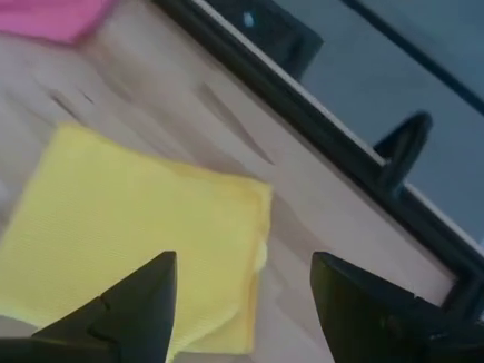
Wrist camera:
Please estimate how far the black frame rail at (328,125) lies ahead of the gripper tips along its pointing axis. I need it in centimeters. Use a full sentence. The approach-axis offset between the TCP and the black frame rail at (328,125) is 24.3 centimeters.
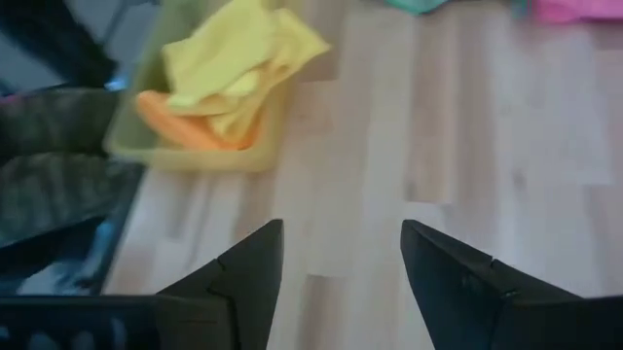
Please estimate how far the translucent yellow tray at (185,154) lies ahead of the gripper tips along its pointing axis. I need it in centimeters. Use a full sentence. The approach-axis offset between the TCP and the translucent yellow tray at (185,154) is 21.8 centimeters.
